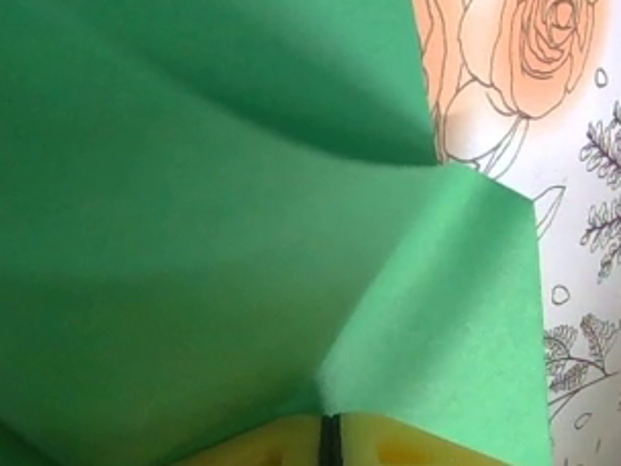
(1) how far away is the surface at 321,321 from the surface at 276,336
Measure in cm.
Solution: The distance is about 0.7 centimetres.
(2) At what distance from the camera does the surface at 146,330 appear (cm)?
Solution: The camera is 7.3 centimetres from the surface at 146,330.
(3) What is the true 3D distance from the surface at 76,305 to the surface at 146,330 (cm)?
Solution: I'd say 0.8 centimetres.
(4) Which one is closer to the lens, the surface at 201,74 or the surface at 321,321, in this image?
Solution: Going with the surface at 201,74.
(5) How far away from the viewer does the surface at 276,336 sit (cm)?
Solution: That's 8.5 centimetres.
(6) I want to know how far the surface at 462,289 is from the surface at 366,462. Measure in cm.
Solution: roughly 3.6 centimetres
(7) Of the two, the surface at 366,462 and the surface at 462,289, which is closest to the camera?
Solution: The surface at 366,462.
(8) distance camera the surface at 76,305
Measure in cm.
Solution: Roughly 6.7 centimetres.
